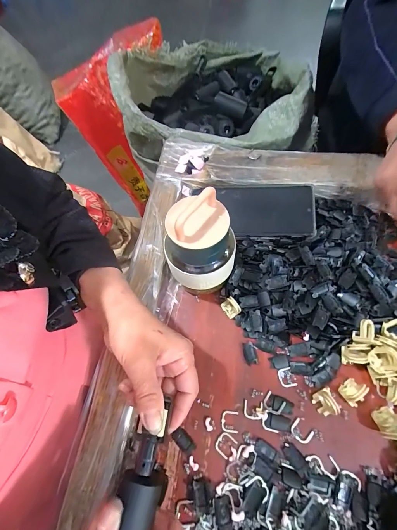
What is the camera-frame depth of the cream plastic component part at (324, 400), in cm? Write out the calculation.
Opposite edges: (322, 388), (337, 415)
True size across the view ≈ 3.1 cm
Size in the image = √((337 - 322)² + (415 - 388)²) = 31 px
Focal length ≈ 260 px
Distance from the camera = focal length × true size / size in the image = 260 × 3.1 / 31 = 26.0 cm
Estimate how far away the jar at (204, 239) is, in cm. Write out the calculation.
Opposite edges: (206, 187), (206, 291)
True size across the view ≈ 10.8 cm
Size in the image = 291 - 187 = 104 px
Distance from the camera = focal length × true size / size in the image = 260 × 10.8 / 104 = 27.0 cm
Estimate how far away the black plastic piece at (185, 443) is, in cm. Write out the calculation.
Opposite edges: (174, 430), (192, 452)
True size across the view ≈ 2.8 cm
Size in the image = √((192 - 174)² + (452 - 430)²) = 28 px
Distance from the camera = focal length × true size / size in the image = 260 × 2.8 / 28 = 26.0 cm
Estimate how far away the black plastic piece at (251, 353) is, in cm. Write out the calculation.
Opposite edges: (247, 342), (251, 364)
True size across the view ≈ 2.6 cm
Size in the image = √((251 - 247)² + (364 - 342)²) = 22 px
Distance from the camera = focal length × true size / size in the image = 260 × 2.6 / 22 = 30.7 cm
